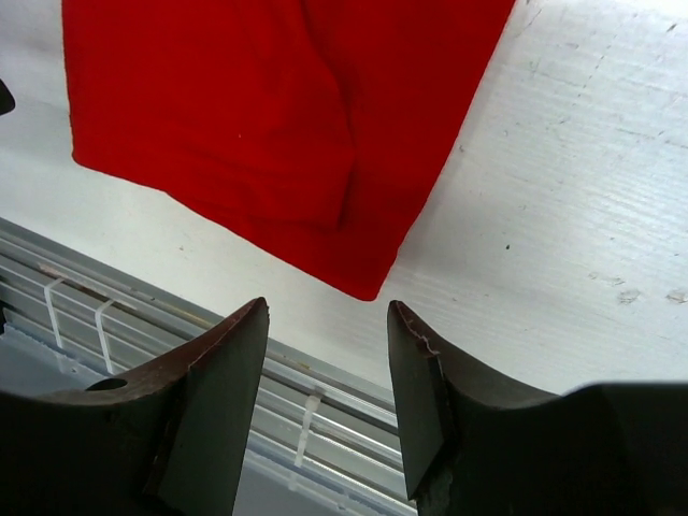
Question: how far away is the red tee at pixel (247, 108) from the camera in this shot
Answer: 17.2 cm

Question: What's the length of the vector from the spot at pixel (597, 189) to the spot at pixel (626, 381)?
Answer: 9.1 cm

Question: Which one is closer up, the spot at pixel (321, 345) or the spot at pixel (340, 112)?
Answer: The spot at pixel (340, 112)

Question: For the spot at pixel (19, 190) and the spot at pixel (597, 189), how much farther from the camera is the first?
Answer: 11.9 cm

